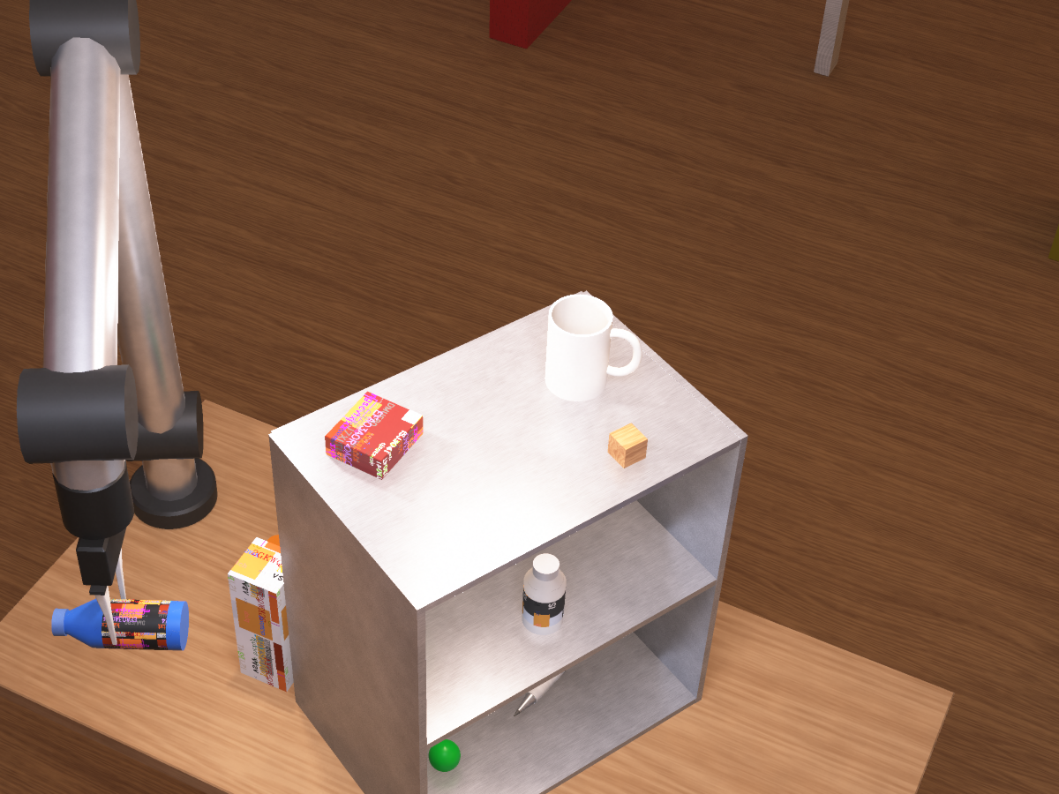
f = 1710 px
the surface at column 718, row 200 vs the bottle at pixel column 128, row 625, which is further away
A. the surface at column 718, row 200 B. the bottle at pixel column 128, row 625
A
Given the box at pixel column 374, row 435 and the surface at column 1008, row 418, return the one farther from the camera.
A. the box at pixel column 374, row 435 B. the surface at column 1008, row 418
B
If I'm looking through this camera, how far away is the mug at pixel column 583, row 348?
A. 3.57 m B. 1.86 m C. 6.85 m
B
